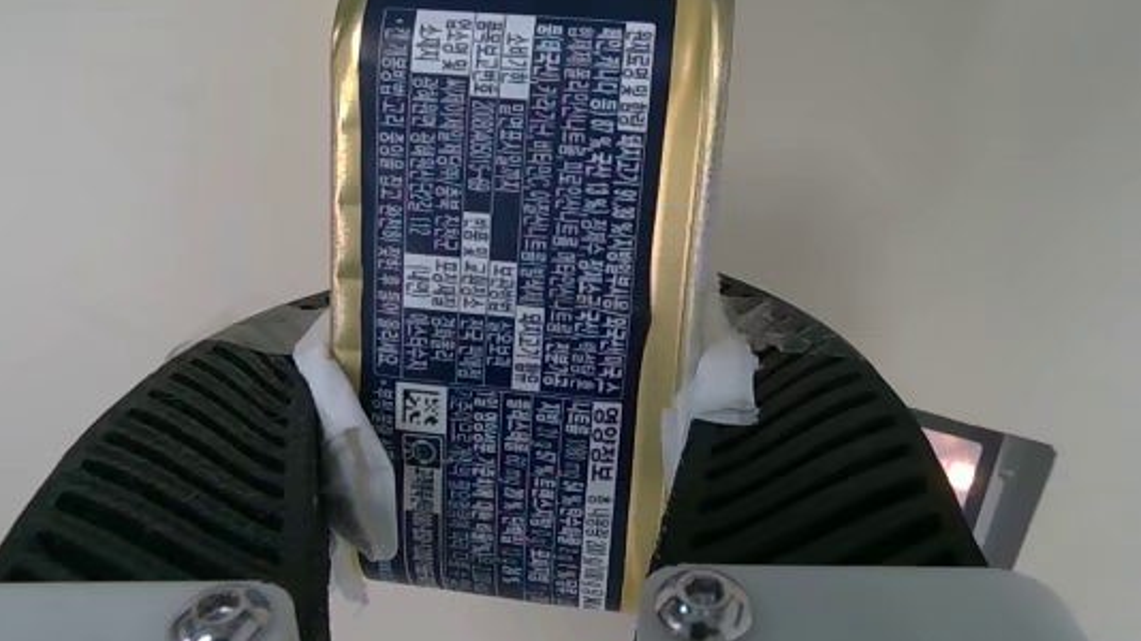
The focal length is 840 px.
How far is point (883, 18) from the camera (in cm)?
20.5
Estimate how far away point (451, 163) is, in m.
0.096
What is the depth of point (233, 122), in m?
0.202
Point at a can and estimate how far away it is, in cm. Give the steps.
Pixel: (528, 114)
Endpoints: (332, 265), (714, 286)
Apparent span = sqrt((714 - 332)^2 + (286 - 265)^2) = 383 px
Real span: about 4.5 cm
Depth = focal length * real span / apparent span = 840 * 4.5 / 383 = 9.9 cm
